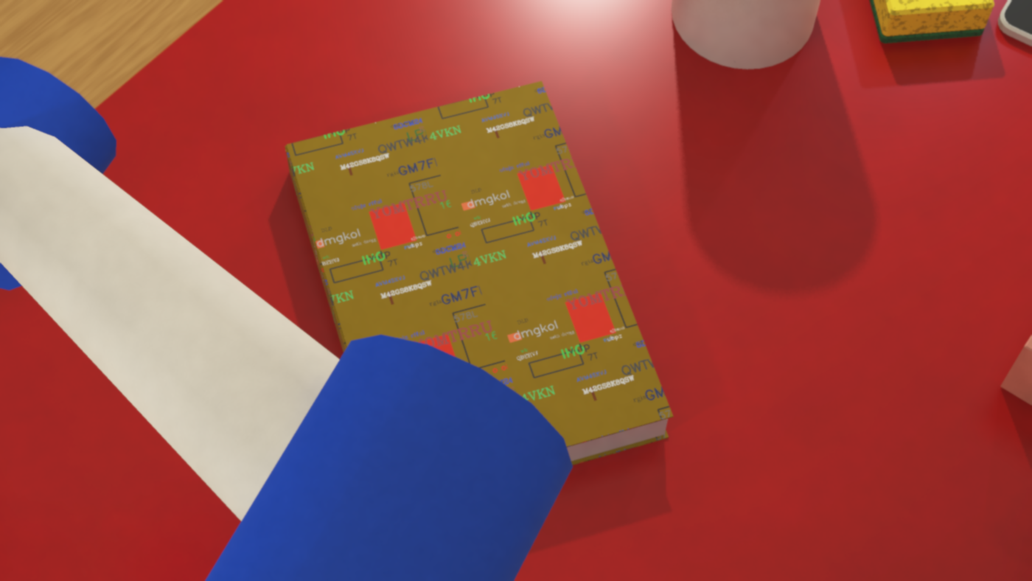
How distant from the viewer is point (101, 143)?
671 mm

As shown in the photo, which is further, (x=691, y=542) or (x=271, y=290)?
(x=271, y=290)

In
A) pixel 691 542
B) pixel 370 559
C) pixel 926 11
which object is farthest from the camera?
pixel 926 11

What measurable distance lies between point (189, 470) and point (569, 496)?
0.625 feet

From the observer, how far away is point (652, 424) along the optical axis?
0.863m

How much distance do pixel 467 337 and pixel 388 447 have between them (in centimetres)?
50.0

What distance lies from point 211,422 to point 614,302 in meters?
0.474

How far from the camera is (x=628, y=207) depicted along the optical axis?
3.104ft

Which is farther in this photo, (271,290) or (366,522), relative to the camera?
(271,290)

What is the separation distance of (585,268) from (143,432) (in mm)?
240

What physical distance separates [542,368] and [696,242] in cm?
12.6

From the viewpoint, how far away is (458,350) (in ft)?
2.864

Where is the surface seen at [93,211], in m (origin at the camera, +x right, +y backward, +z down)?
(-0.134, -0.550, -0.025)

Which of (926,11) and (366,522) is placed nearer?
(366,522)

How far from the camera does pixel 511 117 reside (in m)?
0.942

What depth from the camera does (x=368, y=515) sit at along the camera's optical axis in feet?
1.211

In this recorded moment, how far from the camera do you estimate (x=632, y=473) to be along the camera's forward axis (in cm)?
87.0

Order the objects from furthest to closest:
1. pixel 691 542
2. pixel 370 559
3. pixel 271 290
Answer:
pixel 271 290
pixel 691 542
pixel 370 559

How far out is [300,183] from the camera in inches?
36.20

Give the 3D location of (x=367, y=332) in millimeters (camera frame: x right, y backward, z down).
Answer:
(-75, -877, 21)

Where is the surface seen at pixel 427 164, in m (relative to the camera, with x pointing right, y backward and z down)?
(-0.047, -0.927, -0.068)

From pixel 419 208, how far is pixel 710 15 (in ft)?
0.654

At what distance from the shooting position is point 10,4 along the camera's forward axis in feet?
6.740
